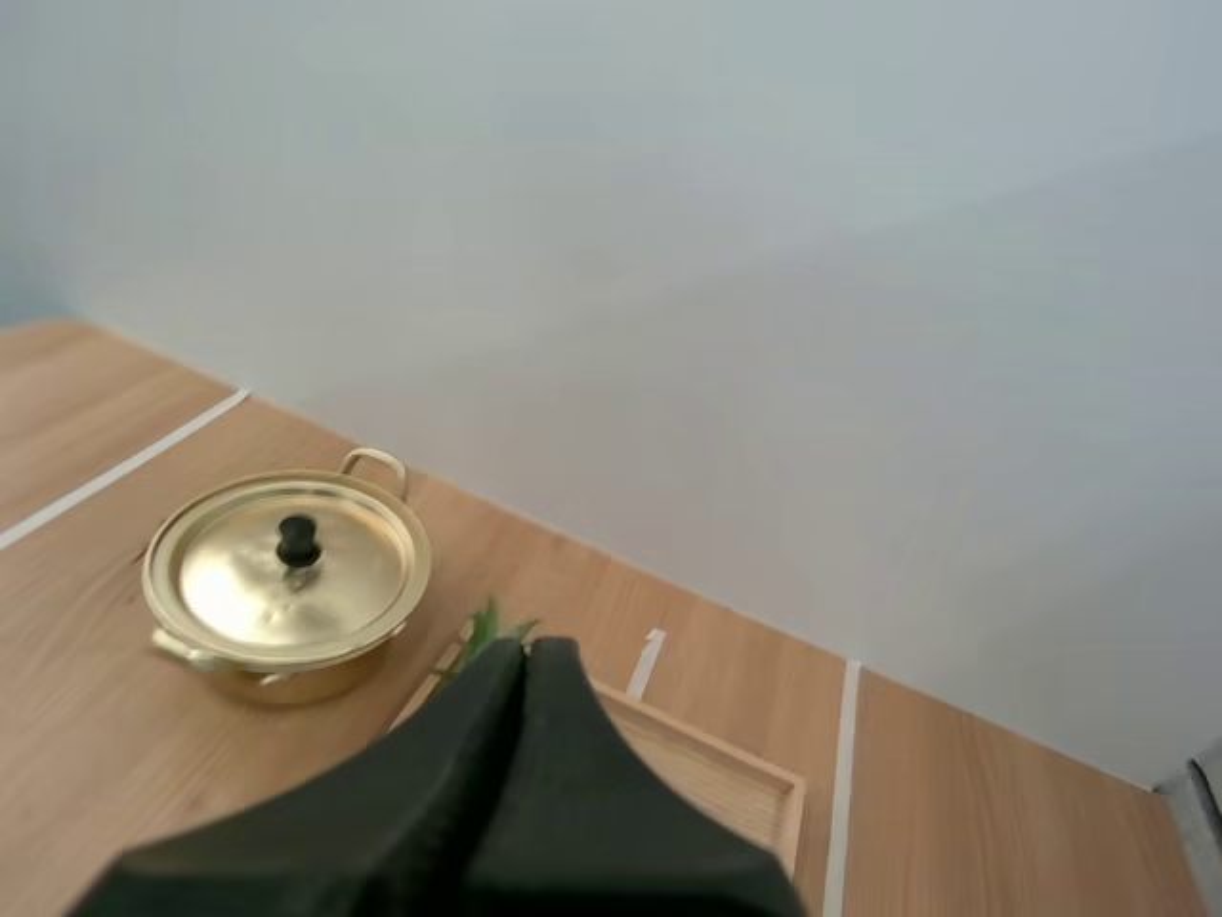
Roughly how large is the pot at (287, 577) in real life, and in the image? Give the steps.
Physical size ≈ 16.5 cm
Edge pixels: (157, 621), (430, 550)
Size in the image = √((430 - 157)² + (621 - 550)²) = 282 px
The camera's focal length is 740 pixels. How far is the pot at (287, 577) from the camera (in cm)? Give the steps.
Distance = focal length · physical size / size in the image = 740 · 16.5 / 282 = 43.3 cm
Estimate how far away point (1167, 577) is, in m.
0.505
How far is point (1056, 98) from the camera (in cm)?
38.9
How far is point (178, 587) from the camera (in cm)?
44.2
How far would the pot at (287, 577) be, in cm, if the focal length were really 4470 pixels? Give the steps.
Distance = focal length · physical size / size in the image = 4470 · 16.5 / 282 = 261.5 cm
